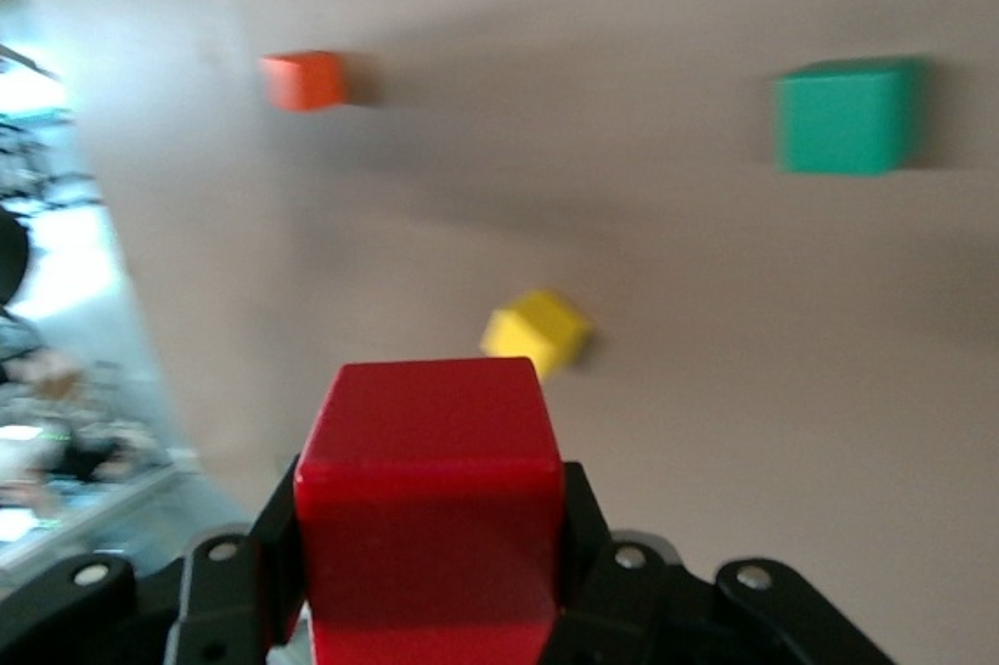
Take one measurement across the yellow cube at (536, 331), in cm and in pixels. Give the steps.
Physical span ≈ 7.9 cm
Edges: (494, 311), (579, 351)
Span in the image = √((579 - 494)² + (351 - 311)²) = 94 px
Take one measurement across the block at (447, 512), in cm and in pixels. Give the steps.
Physical span ≈ 4.9 cm
Edges: (297, 512), (561, 512)
Span in the image = 561 - 297 = 264 px
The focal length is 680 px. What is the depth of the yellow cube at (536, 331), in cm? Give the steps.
Depth = focal length · physical span / span in the image = 680 · 7.9 / 94 = 57.1 cm
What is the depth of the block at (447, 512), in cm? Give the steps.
Depth = focal length · physical span / span in the image = 680 · 4.9 / 264 = 12.6 cm
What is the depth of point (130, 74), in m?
1.005
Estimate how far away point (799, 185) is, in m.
0.387
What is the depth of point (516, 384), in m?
0.158
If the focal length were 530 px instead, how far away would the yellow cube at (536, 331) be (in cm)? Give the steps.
Depth = focal length · physical span / span in the image = 530 · 7.9 / 94 = 44.5 cm
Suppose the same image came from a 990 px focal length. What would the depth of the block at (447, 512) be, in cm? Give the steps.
Depth = focal length · physical span / span in the image = 990 · 4.9 / 264 = 18.4 cm
